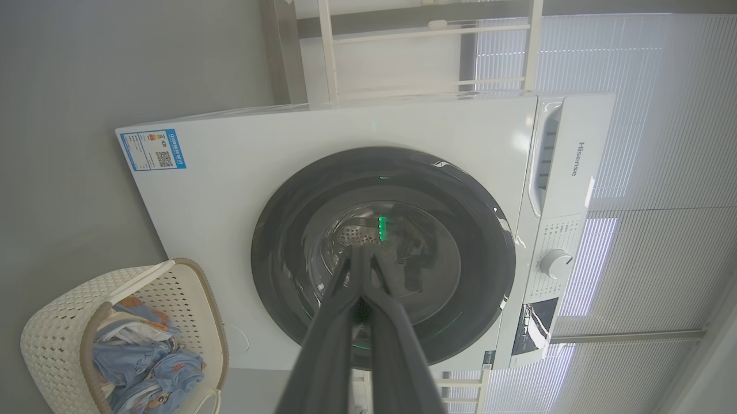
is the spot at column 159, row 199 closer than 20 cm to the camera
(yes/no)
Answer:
no
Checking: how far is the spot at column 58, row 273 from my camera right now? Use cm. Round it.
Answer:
39 cm
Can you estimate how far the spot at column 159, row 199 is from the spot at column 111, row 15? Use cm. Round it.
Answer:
34 cm
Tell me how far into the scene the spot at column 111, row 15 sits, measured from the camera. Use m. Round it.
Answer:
0.48 m
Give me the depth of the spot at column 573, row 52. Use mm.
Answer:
1103 mm
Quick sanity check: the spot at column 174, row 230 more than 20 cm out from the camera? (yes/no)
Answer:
yes
